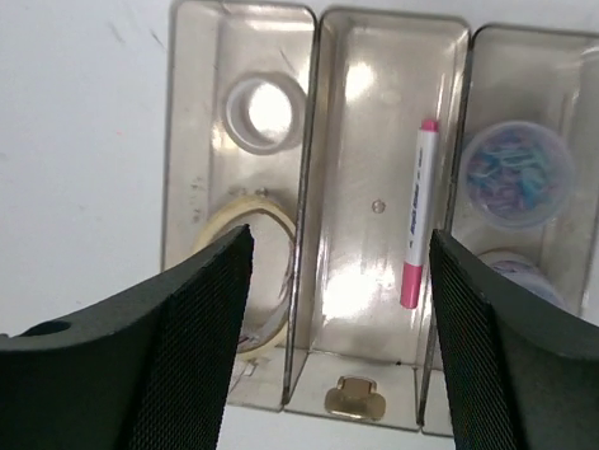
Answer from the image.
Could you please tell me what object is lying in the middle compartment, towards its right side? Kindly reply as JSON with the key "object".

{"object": "marker pen"}

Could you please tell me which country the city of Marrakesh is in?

Morocco

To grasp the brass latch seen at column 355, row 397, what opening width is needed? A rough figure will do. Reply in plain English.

The real width of the brass latch seen at column 355, row 397 is roughly 4 centimetres.

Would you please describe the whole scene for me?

A clear plastic container with long compartments sits on a white surface, seen from above, with a metal clasp at its near end. Inside are rolls of tape, a white and pink pen, and a round clear tub holding small blue and purple pieces. Two dark, ridged gripper fingers reach in from the bottom of the view.

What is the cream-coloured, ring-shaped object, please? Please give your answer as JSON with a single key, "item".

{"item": "roll of tape"}

